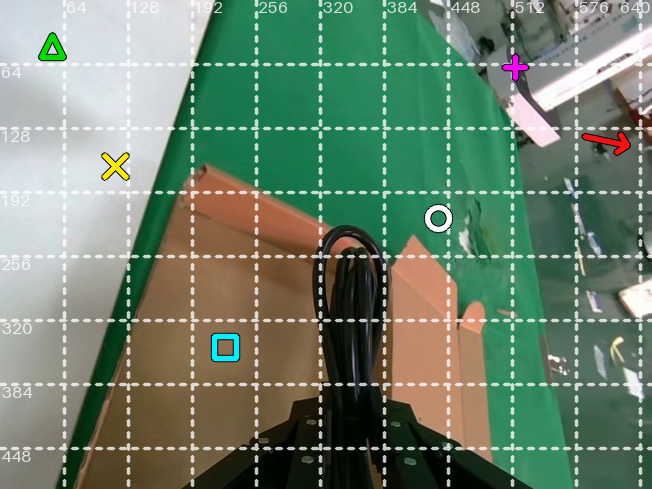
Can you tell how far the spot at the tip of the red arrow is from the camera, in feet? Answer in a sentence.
The estimated depth of the spot at the tip of the red arrow from the camera is 18.4 feet.
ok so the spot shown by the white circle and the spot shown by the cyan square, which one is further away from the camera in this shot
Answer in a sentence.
Looking at the spot shown by the white circle and the spot shown by the cyan square, the one further back is the spot shown by the white circle.
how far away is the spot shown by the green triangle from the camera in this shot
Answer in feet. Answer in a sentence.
The range from the camera to the spot shown by the green triangle is 0.9 feet.
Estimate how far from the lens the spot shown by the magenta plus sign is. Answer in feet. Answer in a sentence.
Seen from the camera, the spot shown by the magenta plus sign lies at a depth of 8.9 feet.
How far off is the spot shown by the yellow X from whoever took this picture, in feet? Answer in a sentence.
From the viewpoint of this photo, the spot shown by the yellow X is 0.9 feet away.
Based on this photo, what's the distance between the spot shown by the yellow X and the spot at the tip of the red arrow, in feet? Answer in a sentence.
The straight-line distance between the spot shown by the yellow X and the spot at the tip of the red arrow is 23.1 feet.
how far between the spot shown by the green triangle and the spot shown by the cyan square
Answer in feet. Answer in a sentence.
The spot shown by the green triangle and the spot shown by the cyan square sit about 0.8 feet from each other.
